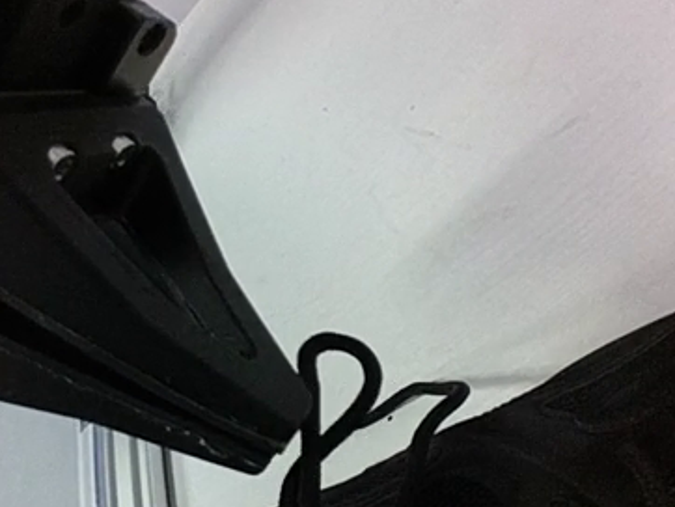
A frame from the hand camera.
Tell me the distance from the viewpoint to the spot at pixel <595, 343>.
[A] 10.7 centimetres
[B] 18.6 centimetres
B
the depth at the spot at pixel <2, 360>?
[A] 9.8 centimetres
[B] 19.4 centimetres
A
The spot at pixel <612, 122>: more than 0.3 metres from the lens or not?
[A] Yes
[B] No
B
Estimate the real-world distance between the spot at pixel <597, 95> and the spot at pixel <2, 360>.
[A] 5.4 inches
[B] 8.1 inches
B
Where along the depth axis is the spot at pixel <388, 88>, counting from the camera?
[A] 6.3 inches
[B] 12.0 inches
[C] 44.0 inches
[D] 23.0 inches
B
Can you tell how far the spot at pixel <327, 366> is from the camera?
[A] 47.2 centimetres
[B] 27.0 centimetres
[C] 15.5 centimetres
B
